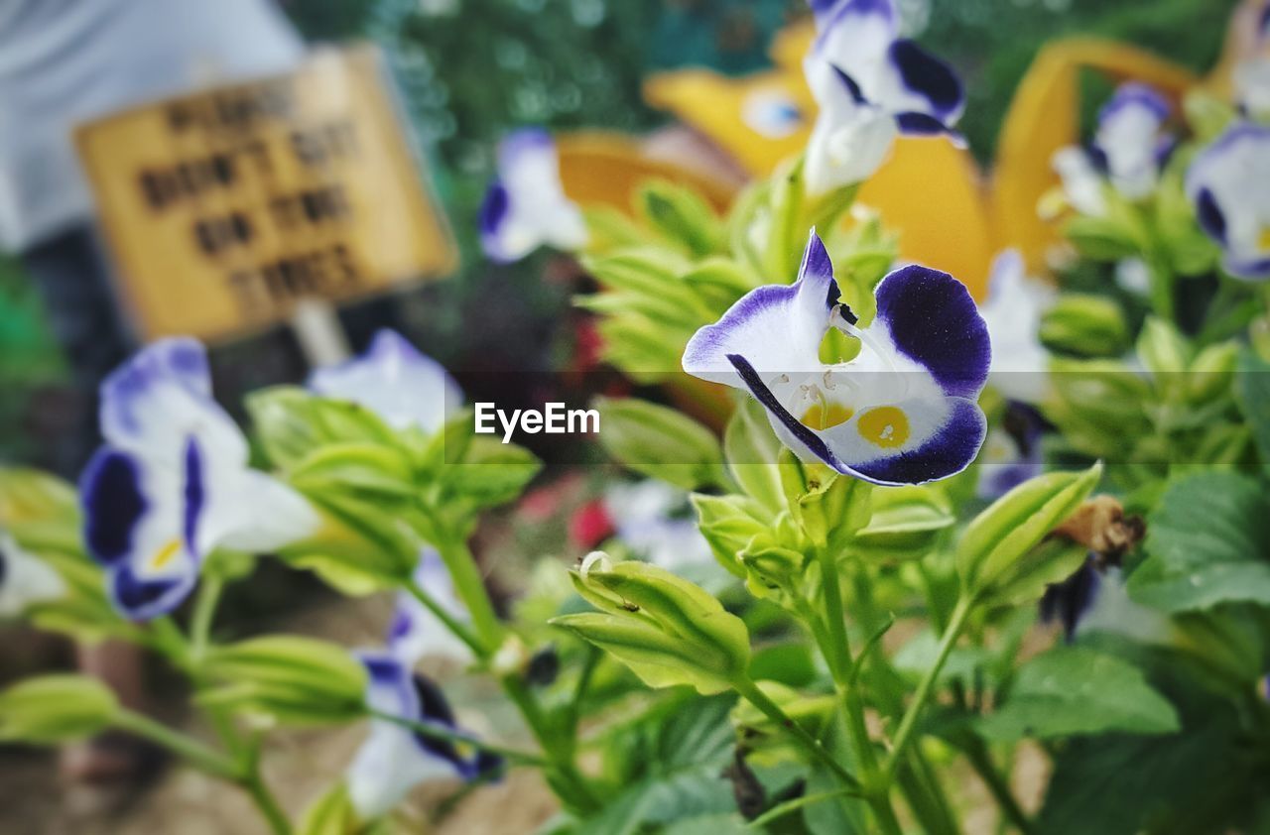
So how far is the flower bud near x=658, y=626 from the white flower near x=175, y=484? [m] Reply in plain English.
It comes to 0.069 metres.
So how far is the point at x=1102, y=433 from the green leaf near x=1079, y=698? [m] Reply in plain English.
It comes to 0.039 metres.
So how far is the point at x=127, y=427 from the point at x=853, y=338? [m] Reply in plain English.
It comes to 0.087 metres.
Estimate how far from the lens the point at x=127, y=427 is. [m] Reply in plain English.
It's 0.181 metres away.
